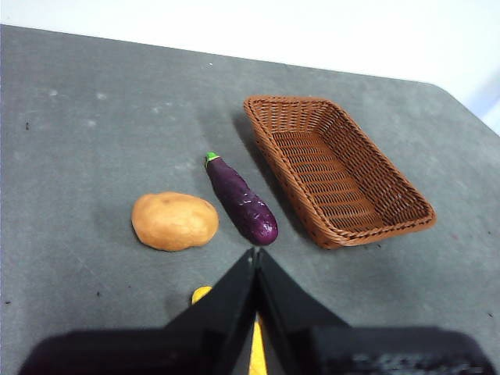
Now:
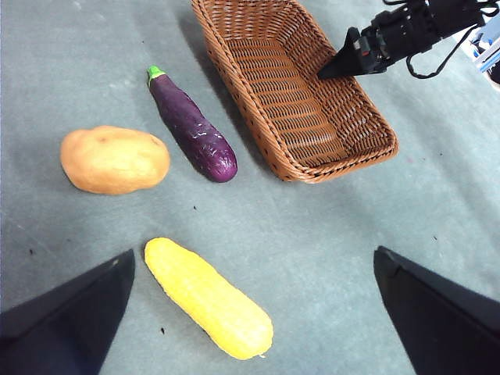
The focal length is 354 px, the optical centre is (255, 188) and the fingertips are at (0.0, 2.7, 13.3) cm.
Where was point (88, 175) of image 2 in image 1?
[152, 229]
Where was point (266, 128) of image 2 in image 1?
[304, 197]
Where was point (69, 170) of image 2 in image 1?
[137, 226]
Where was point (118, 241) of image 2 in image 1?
[170, 291]
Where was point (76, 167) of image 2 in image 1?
[143, 223]
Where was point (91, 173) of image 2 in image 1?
[154, 227]
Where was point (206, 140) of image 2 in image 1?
[250, 206]
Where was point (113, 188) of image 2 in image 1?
[170, 243]
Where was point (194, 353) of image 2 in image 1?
out of view
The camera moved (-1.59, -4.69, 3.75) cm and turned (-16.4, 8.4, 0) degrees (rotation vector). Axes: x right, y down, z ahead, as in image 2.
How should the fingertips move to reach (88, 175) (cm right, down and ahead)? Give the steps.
Match in image 1: (152, 229)
Lens distortion: small
Corrected for the turn = (152, 229) rotated by (16.4, -8.4, 0) degrees = (91, 126)
Shift in y = 126 - 175 = -49 px
Pixels from centre = 126 - 188 = -62 px
Depth = (focal length * move down - pixels from centre * move ahead) / shift = (354 * (-4.69) - (-62) * 3.75) / (-49) = (-1660.26 - (-232.5)) / (-49) = -1427.76 / (-49) = 29.1 cm
Right of the camera = (x - centre x) * depth / focal length = (88 - 255) * 29.1 / 354 = -13.7 cm
Down from the camera = (y - centre y) * depth / focal length = (175 - 188) * 29.1 / 354 = -1.1 cm
From the fingertips = (right, down, depth) - fingertips = (-13.7, -1.1, 29.1) - (0.0, 2.7, 13.3) = (-13.7, -3.8, 15.8) cm
If I closed now, would that point be between the fingertips? no
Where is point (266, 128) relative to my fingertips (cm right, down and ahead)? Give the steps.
Match in image 1: (304, 197)
Lens distortion: small
Corrected for the turn = (304, 197) rotated by (16.4, -8.4, 0) degrees = (252, 94)
Shift in y = 94 - 128 = -34 px
Pixels from centre = 94 - 188 = -94 px
Depth = (focal length * move down - pixels from centre * move ahead) / shift = (354 * (-4.69) - (-94) * 3.75) / (-34) = (-1660.26 - (-352.5)) / (-34) = -1307.76 / (-34) = 38.5 cm
Right of the camera = (x - centre x) * depth / focal length = (266 - 255) * 38.5 / 354 = 1.2 cm
Down from the camera = (y - centre y) * depth / focal length = (128 - 188) * 38.5 / 354 = -6.5 cm
From the fingertips = (right, down, depth) - fingertips = (1.2, -6.5, 38.5) - (0.0, 2.7, 13.3) = (1.2, -9.2, 25.2) cm
If I closed now, would that point be between the fingertips? no
